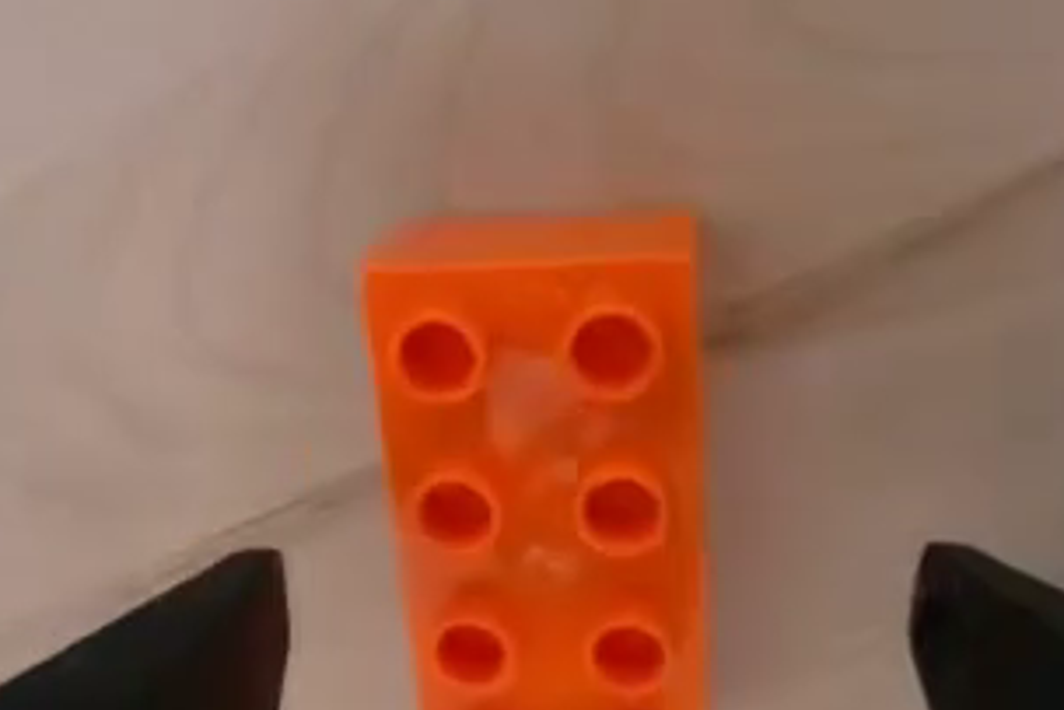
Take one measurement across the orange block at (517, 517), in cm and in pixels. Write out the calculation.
Physical span ~ 3.2 cm
Edge pixels: (397, 521), (705, 511)
Span in pixels = sqrt((705 - 397)**2 + (521 - 511)**2) = 308 px
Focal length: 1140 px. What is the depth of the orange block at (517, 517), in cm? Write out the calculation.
Depth = focal length * physical span / span in pixels = 1140 * 3.2 / 308 = 11.8 cm
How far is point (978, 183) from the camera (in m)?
0.118
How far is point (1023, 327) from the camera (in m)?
0.123
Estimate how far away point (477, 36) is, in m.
0.120
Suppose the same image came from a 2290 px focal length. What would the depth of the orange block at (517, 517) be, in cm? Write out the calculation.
Depth = focal length * physical span / span in pixels = 2290 * 3.2 / 308 = 23.8 cm
